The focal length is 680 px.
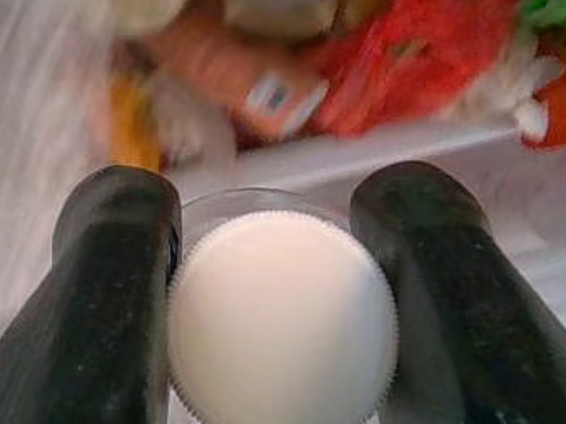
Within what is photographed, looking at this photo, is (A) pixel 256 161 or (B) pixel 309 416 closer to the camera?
(B) pixel 309 416

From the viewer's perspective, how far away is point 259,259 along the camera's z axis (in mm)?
83

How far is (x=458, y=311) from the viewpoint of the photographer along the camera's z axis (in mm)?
71

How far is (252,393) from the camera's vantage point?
0.262ft

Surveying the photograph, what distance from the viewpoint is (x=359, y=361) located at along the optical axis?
3.18 inches

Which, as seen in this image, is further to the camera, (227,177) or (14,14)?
(227,177)

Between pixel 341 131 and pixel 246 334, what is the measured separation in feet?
1.316

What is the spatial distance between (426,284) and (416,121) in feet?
1.350

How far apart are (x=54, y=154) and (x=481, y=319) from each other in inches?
6.95

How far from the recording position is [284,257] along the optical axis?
84mm

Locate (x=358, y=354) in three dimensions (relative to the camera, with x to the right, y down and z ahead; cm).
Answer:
(0.9, 1.7, 8.1)

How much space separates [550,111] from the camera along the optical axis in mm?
473

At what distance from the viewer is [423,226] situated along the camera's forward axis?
8.4 cm

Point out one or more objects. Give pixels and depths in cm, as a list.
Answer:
- white ribbed cap (283, 326): 8.1 cm

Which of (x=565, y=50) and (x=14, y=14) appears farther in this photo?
(x=565, y=50)

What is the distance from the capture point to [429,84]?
45.4cm

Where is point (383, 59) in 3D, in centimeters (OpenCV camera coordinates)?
(6.6, -10.3, 45.6)

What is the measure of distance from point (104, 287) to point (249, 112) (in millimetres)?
379
